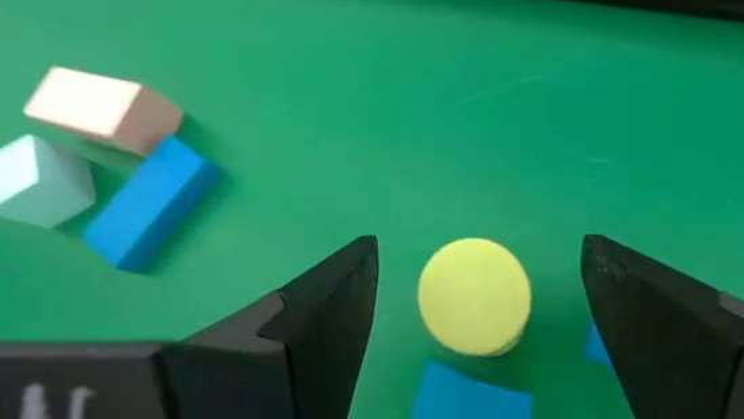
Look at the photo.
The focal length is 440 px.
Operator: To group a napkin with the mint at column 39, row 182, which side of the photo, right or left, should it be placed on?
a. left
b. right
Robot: a
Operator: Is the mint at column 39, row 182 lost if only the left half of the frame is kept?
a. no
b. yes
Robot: a
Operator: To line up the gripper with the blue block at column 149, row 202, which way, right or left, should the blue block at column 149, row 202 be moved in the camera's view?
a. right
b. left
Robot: a
